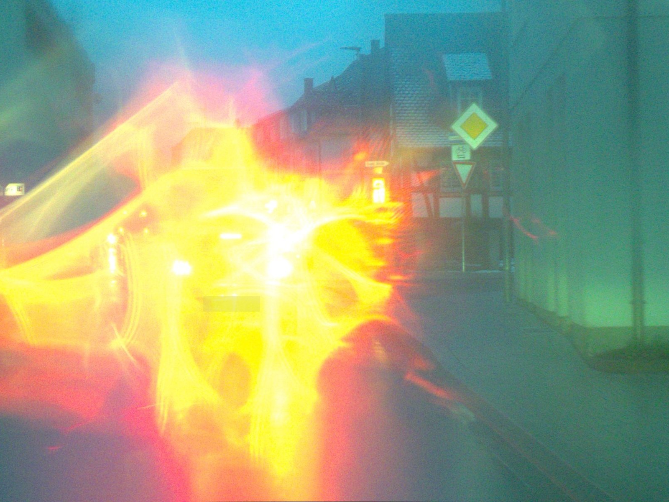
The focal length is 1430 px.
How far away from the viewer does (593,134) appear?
45.7ft

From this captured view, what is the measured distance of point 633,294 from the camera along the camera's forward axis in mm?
13958

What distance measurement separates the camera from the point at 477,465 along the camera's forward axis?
24.2m

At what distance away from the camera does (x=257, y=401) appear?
17641mm

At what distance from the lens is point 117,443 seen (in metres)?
9.73

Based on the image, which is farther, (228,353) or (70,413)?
(228,353)

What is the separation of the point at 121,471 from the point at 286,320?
9257 millimetres

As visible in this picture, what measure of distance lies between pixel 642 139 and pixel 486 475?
11.2 m

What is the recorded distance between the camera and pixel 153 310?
1771cm

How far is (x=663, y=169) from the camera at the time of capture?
1395cm

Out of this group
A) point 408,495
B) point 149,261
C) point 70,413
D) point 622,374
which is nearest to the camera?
point 408,495

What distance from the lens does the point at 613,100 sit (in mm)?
13958

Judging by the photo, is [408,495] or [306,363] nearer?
[408,495]

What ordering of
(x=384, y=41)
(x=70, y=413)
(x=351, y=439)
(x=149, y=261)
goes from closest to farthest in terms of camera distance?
1. (x=351, y=439)
2. (x=70, y=413)
3. (x=149, y=261)
4. (x=384, y=41)

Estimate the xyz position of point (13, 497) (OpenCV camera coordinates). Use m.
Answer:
(-1.75, 1.33, 7.77)

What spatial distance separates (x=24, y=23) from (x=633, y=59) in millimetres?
42900

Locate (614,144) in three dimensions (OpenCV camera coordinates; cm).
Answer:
(271, -102, 1393)

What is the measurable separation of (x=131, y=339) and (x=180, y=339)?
0.62 metres

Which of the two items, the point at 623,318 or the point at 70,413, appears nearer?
the point at 70,413

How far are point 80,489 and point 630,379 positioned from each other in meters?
6.85

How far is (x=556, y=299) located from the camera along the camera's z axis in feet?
58.1

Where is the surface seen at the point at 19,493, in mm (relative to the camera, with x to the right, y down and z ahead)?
(-1713, 1309, 7769)

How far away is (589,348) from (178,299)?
5.42 metres
